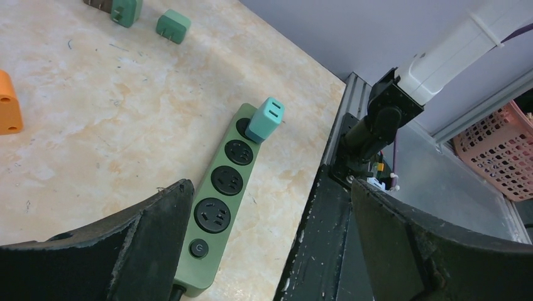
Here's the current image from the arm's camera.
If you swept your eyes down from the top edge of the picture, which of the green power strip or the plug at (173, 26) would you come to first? the plug
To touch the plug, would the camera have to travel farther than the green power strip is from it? yes
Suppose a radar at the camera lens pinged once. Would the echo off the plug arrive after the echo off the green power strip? yes
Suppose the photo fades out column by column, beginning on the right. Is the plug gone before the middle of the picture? no
